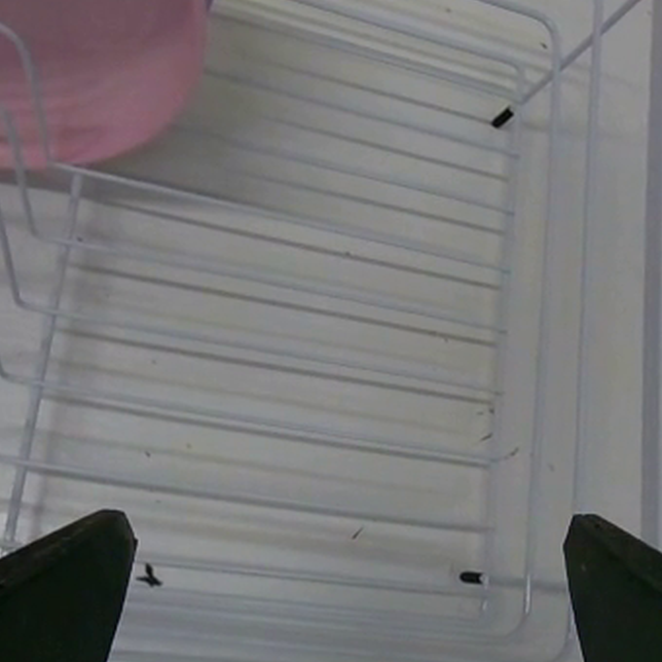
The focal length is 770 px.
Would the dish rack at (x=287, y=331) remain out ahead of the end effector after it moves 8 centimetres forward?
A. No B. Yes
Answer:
B
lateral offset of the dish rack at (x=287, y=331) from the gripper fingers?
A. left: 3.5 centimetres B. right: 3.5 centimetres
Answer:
A
